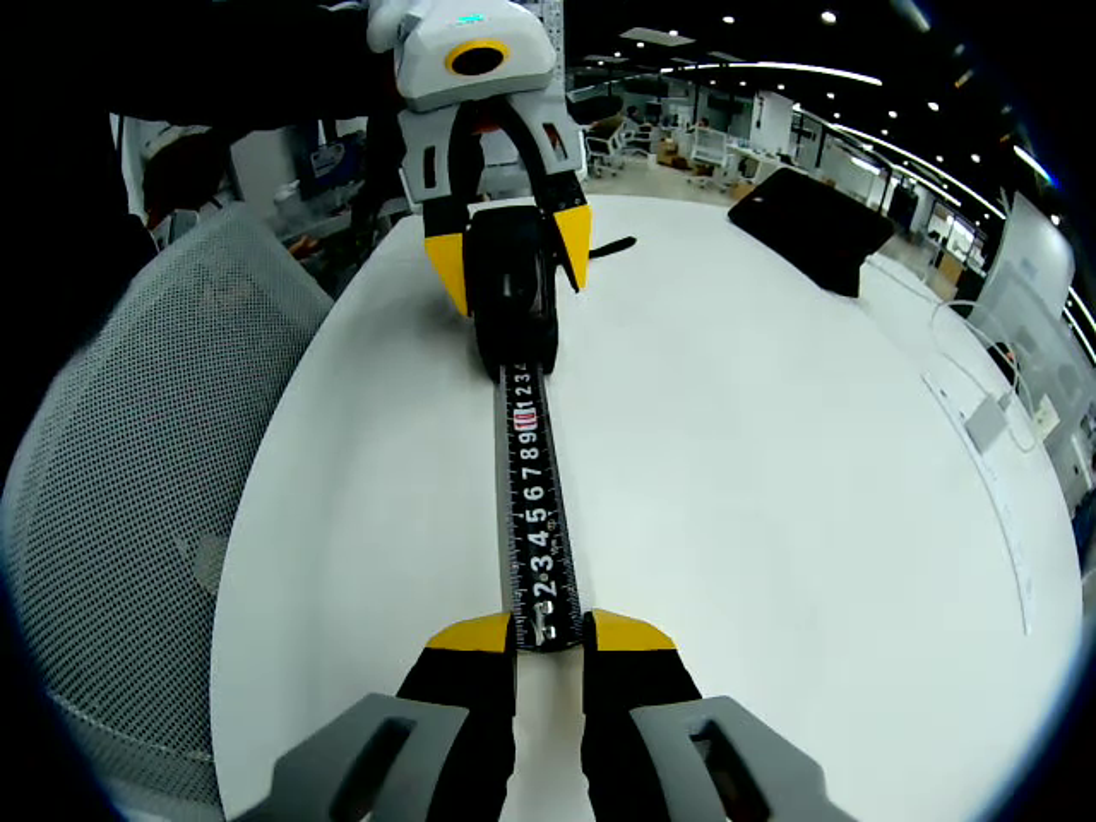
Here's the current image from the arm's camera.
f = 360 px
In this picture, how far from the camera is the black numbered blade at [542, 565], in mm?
The black numbered blade at [542, 565] sits about 126 mm away.

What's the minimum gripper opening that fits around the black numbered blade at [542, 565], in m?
I'd put it at 0.023 m.

